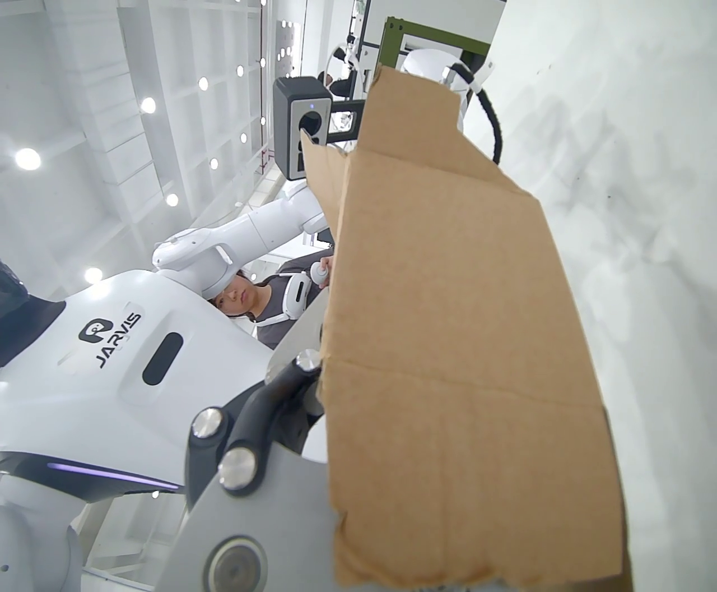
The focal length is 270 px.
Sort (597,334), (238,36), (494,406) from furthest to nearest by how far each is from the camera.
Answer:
(238,36), (597,334), (494,406)

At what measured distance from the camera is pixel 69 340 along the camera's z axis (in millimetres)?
281

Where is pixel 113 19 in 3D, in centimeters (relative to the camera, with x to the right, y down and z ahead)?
(-328.6, -369.7, 325.1)

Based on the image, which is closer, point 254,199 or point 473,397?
point 473,397

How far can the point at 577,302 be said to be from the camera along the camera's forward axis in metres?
0.217

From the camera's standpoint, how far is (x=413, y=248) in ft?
0.252

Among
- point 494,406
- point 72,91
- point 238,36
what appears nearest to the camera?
point 494,406

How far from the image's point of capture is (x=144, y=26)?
3.478 m

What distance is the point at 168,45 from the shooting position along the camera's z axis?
151.64 inches

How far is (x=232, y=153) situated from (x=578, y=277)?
714.6 centimetres

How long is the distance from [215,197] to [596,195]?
6.769 metres

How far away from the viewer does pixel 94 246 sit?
3.848 meters

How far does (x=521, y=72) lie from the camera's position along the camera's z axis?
331 mm

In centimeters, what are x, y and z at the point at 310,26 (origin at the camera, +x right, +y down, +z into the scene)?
(-79.6, -546.2, 536.3)

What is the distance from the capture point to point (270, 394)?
7.2 centimetres

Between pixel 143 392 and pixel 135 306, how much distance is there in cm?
10.9

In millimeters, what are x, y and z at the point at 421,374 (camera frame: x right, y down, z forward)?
(17, 21, 61)

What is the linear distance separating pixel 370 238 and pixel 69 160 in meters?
5.379

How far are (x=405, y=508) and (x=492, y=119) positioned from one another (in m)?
0.281

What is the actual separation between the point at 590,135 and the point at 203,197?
253.30 inches

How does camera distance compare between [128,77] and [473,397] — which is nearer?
[473,397]

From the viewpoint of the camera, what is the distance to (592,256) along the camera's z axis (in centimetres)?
20.8
